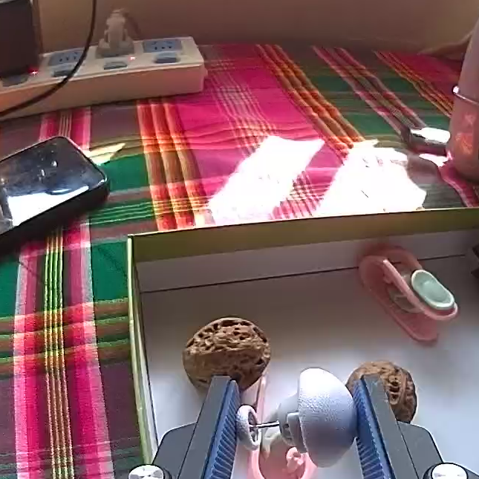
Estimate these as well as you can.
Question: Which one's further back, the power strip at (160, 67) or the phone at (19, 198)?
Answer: Farther: the power strip

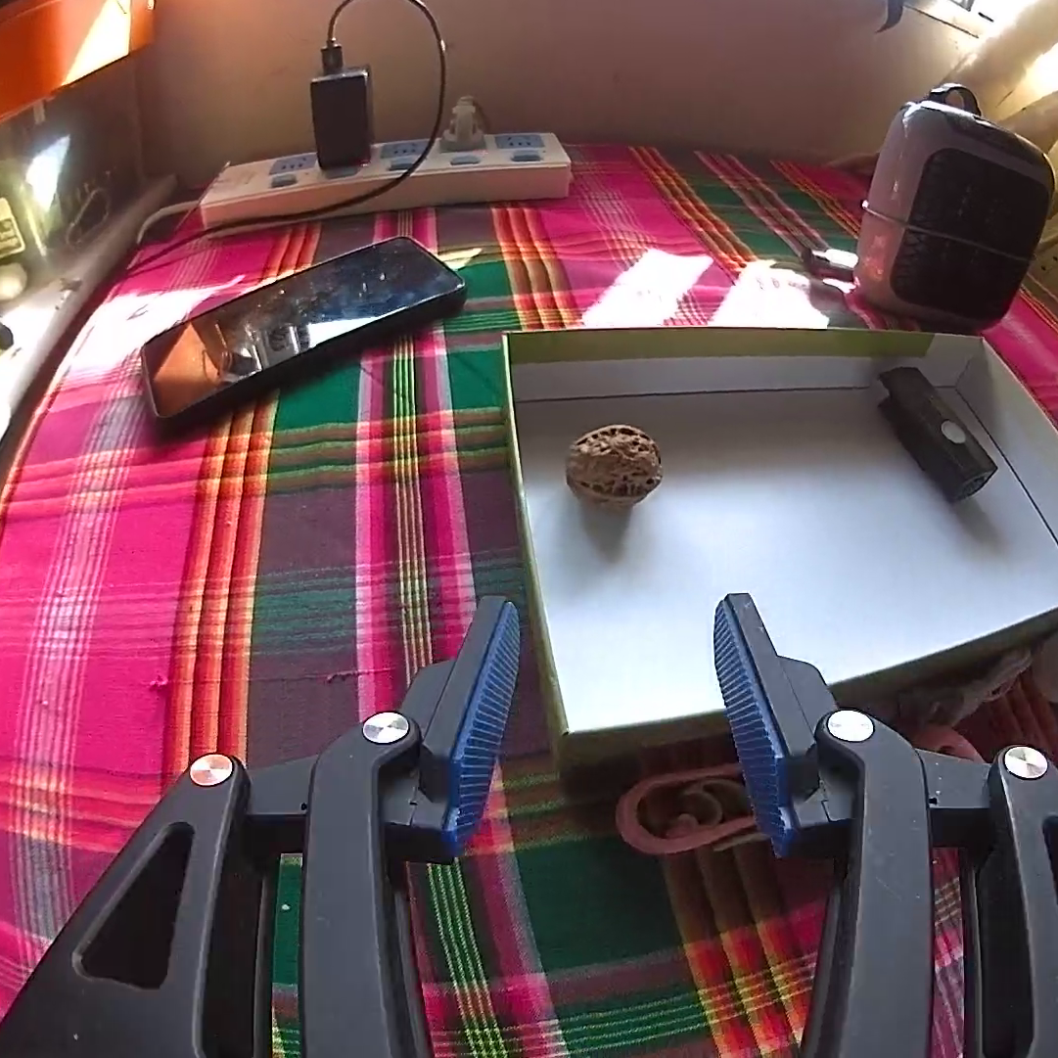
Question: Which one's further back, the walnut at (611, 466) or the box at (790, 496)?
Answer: Farther: the box

